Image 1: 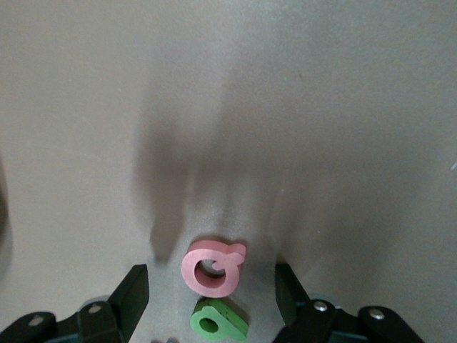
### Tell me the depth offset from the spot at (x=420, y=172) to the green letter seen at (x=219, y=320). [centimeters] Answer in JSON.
{"value_cm": 3.9}

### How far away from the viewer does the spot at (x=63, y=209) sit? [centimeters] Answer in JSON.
{"value_cm": 16.2}

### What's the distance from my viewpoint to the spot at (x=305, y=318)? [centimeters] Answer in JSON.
{"value_cm": 10.1}

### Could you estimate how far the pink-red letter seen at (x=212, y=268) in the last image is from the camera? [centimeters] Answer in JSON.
{"value_cm": 15.4}

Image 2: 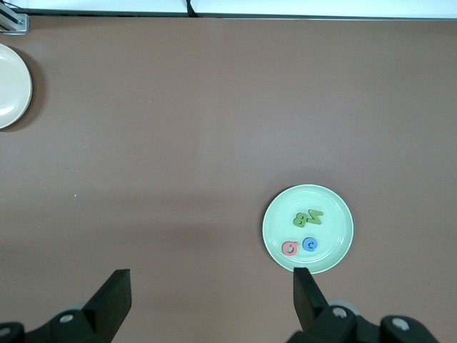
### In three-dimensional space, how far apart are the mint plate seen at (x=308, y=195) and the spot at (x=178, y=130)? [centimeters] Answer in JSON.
{"value_cm": 32.9}

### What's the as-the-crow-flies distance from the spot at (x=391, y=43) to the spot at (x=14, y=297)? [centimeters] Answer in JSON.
{"value_cm": 105.6}

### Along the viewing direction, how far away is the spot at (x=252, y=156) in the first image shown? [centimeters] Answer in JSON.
{"value_cm": 12.9}

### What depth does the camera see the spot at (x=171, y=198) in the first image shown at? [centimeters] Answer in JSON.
{"value_cm": 14.5}

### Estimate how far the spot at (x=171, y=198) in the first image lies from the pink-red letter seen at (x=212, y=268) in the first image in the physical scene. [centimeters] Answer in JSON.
{"value_cm": 4.6}

